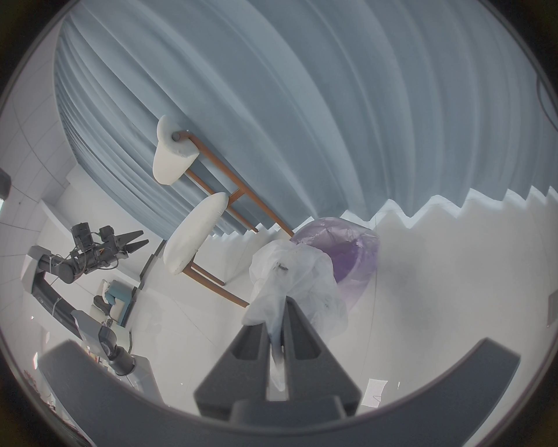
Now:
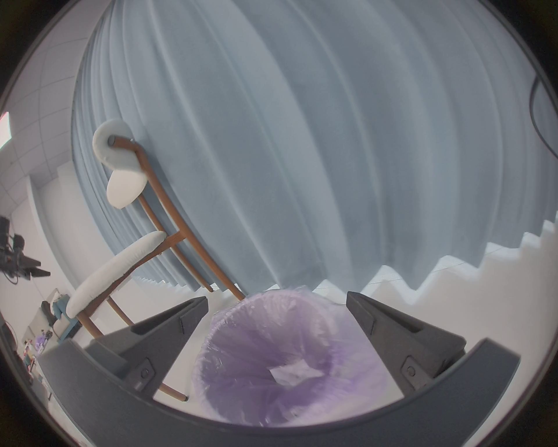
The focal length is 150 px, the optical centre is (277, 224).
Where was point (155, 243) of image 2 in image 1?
[226, 199]
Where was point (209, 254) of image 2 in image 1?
[262, 201]
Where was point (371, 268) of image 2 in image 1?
[378, 201]
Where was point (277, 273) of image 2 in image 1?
[314, 207]
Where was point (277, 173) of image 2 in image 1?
[310, 139]
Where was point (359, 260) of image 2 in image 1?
[369, 195]
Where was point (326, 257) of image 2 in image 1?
[346, 194]
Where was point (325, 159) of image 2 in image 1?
[345, 136]
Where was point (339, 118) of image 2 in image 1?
[353, 103]
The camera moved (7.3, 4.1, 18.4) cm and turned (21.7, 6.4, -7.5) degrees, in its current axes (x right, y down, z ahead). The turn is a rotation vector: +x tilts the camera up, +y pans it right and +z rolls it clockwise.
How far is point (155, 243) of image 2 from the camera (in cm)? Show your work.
Same point in image 1: (226, 199)
Lens distortion: too large to triangulate
Depth by eye ≈ 33.1 cm
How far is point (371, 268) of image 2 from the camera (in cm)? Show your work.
Same point in image 1: (378, 201)
Lens distortion: too large to triangulate
Depth by eye ≈ 33.9 cm
